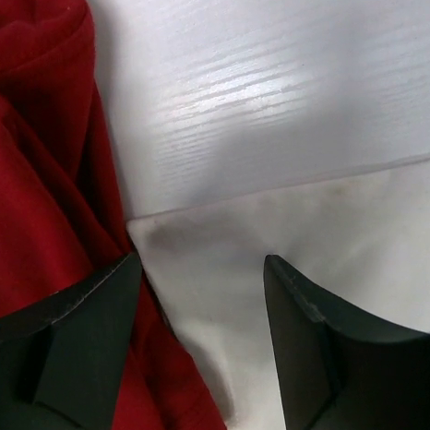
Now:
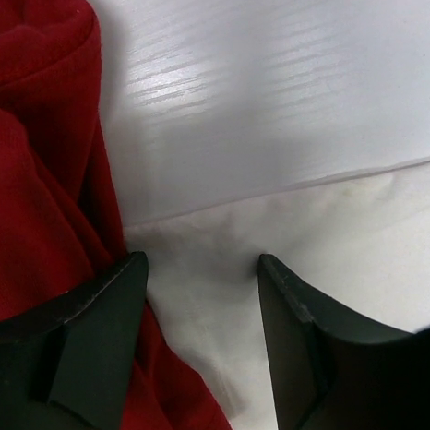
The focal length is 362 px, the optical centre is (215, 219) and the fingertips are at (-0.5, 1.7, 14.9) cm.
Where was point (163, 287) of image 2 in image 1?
[166, 279]
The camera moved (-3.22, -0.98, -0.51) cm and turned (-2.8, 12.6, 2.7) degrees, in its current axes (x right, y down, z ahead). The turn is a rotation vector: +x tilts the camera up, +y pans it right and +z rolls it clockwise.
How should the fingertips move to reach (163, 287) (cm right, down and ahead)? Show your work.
Match in image 1: (166, 279)
Lens distortion: small
With the camera's turn undone = (166, 279) rotated by (2.8, -12.6, -2.7) degrees = (84, 268)
Parallax in x = 84 − 163 = -79 px
Pixels from centre = 84 − 215 = -131 px
Depth = (focal length × move right − pixels from centre × move ahead) ÷ parallax = (362 × (-3.22) − (-131) × (-0.51)) ÷ (-79) = (-1165.64 − 66.81) ÷ (-79) = -1232.45 ÷ (-79) = 15.6 cm
Right of the camera = (x − centre x) × depth ÷ focal length = (163 − 215) × 15.6 ÷ 362 = -2.2 cm
Down from the camera = (y − centre y) × depth ÷ focal length = (287 − 219) × 15.6 ÷ 362 = 2.9 cm
From the fingertips = (right, down, depth) − fingertips = (-2.2, 2.9, 15.6) − (-0.5, 1.7, 14.9) = (-1.7, 1.2, 0.7) cm
Is that point where the fingertips would close? maybe
